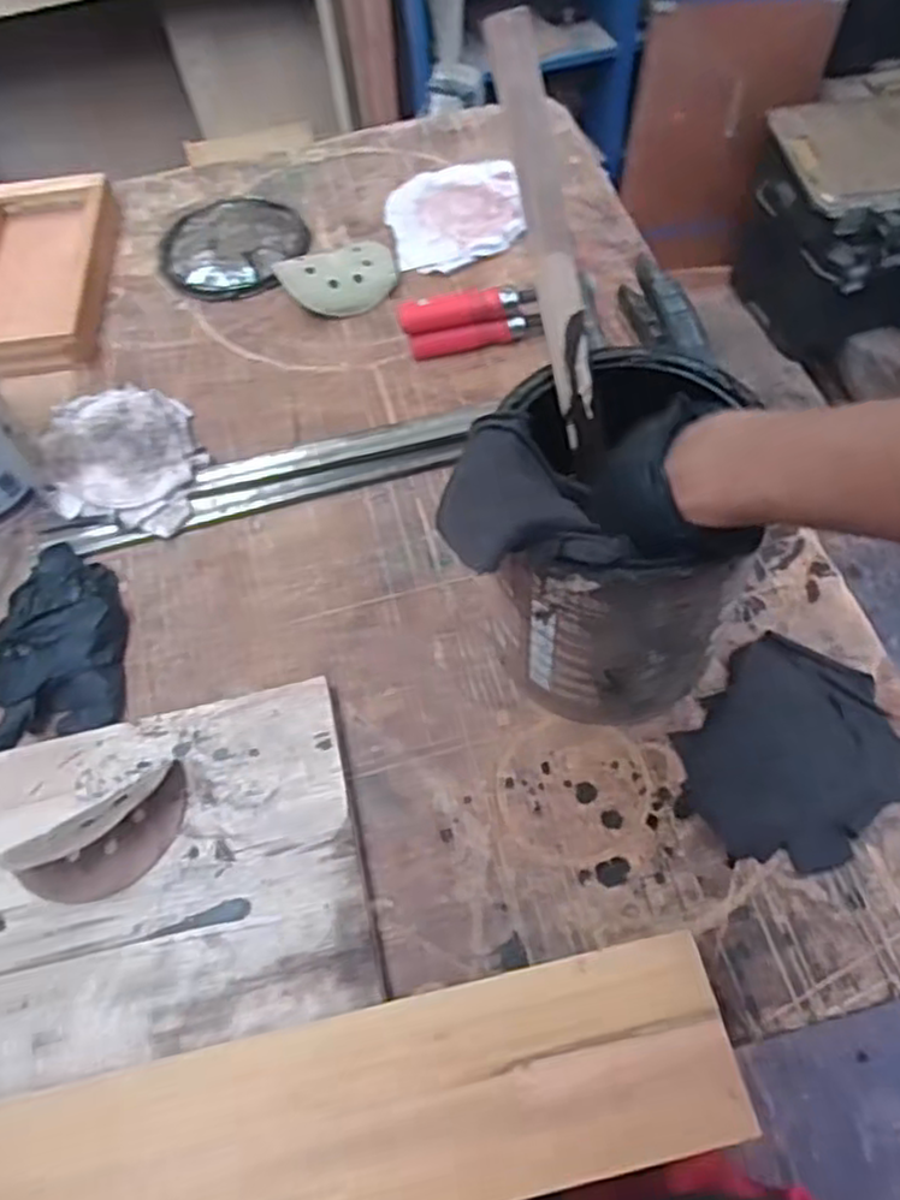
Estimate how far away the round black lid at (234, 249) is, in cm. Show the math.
Opposite edges: (163, 274), (305, 221)
Actual size ≈ 15.8 cm
Size in pixels = √((305 - 163)² + (274 - 221)²) = 152 px
Focal length ≈ 840 px
Depth = focal length · actual size / size in pixels = 840 · 15.8 / 152 = 87.3 cm
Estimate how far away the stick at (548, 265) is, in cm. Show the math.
Opposite edges: (505, 11), (591, 467)
Actual size ≈ 25.7 cm
Size in pixels = √((591 - 505)² + (467 - 11)²) = 464 px
Depth = focal length · actual size / size in pixels = 840 · 25.7 / 464 = 46.5 cm
